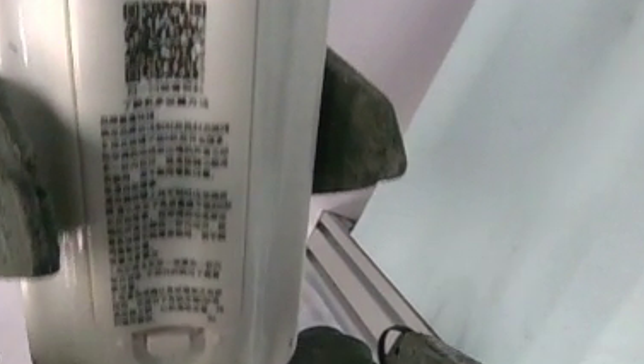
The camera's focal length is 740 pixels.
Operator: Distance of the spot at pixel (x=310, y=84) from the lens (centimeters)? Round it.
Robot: roughly 11cm
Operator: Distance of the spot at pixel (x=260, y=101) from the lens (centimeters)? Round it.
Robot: roughly 10cm
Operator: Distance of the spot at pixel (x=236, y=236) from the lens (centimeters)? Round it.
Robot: roughly 11cm
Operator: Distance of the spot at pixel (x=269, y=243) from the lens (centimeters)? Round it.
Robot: roughly 12cm
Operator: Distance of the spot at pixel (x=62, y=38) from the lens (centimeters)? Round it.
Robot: roughly 9cm
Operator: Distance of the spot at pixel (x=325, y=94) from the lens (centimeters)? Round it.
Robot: roughly 12cm
